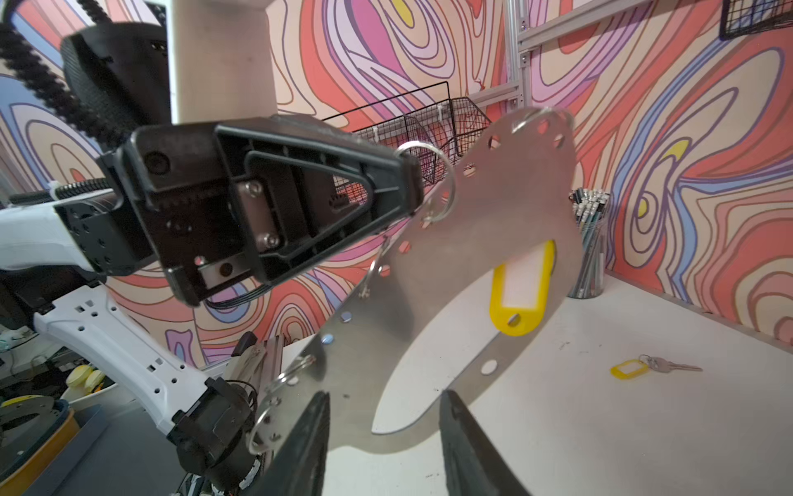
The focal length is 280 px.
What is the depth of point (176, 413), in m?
0.34
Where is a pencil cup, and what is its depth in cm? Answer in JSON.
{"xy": [587, 288], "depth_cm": 52.8}
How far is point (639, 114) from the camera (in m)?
0.48
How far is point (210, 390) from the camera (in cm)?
37.2
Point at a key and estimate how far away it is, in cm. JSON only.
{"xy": [662, 366], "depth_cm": 39.0}
